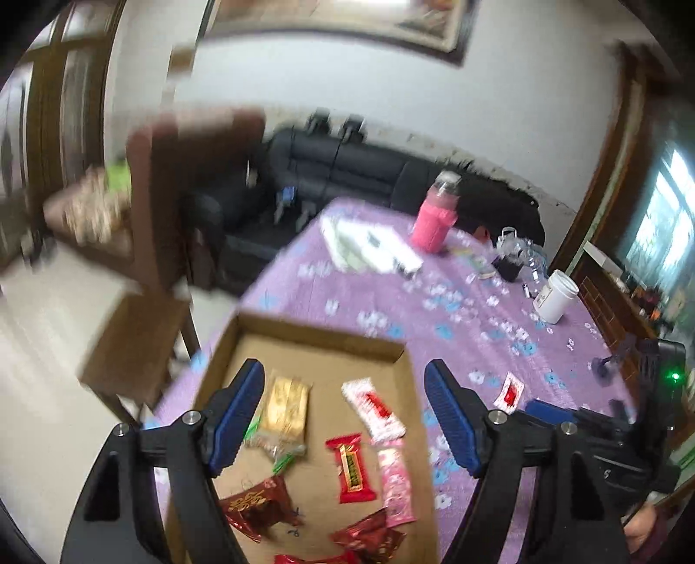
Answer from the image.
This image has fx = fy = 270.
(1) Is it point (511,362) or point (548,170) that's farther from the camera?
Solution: Point (548,170)
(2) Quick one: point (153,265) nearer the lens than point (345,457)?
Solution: Nope
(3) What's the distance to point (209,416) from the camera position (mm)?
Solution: 74mm
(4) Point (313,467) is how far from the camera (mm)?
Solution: 201mm
